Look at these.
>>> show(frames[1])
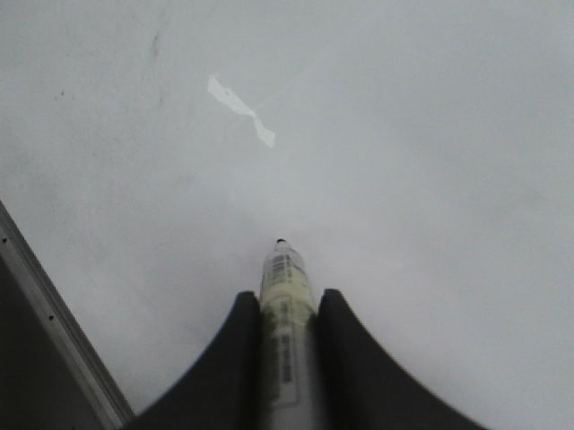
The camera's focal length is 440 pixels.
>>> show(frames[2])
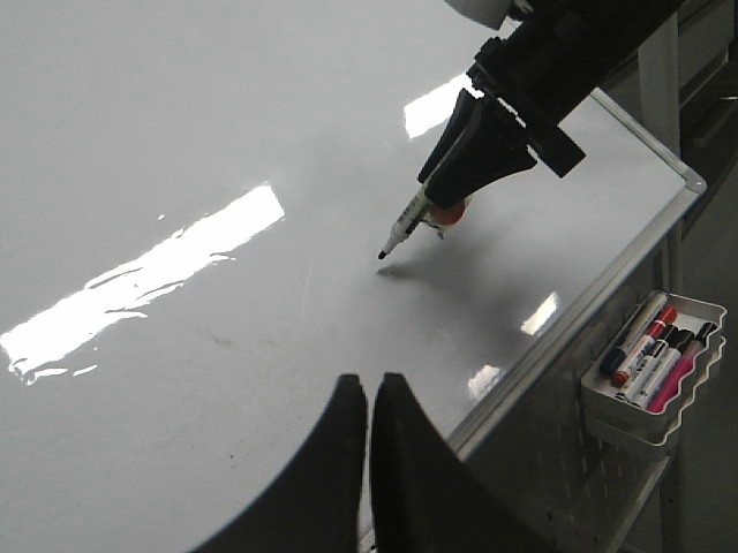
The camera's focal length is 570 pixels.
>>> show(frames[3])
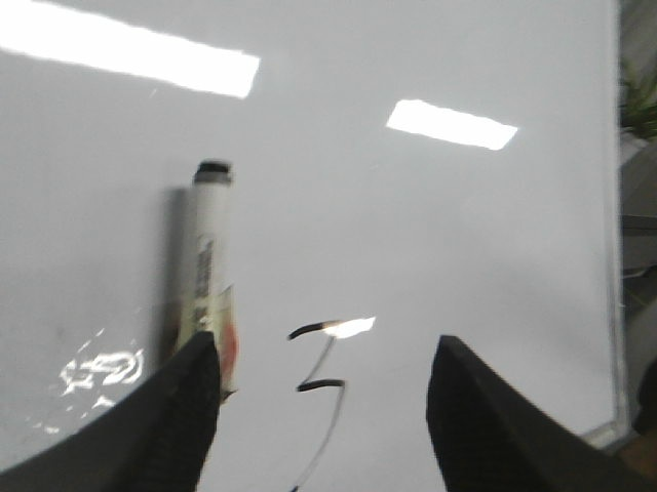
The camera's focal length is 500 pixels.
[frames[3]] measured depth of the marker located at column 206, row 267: 19.3 cm
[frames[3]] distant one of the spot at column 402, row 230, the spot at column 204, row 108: The spot at column 402, row 230
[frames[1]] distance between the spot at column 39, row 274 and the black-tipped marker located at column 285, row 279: 21.7 cm
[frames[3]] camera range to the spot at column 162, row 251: 20.2 cm
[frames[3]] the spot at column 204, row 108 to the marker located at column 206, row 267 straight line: 6.8 cm
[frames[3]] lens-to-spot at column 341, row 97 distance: 26.2 cm
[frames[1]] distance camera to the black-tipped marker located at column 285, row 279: 10.7 cm
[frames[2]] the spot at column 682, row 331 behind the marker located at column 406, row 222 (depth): 25.0 cm
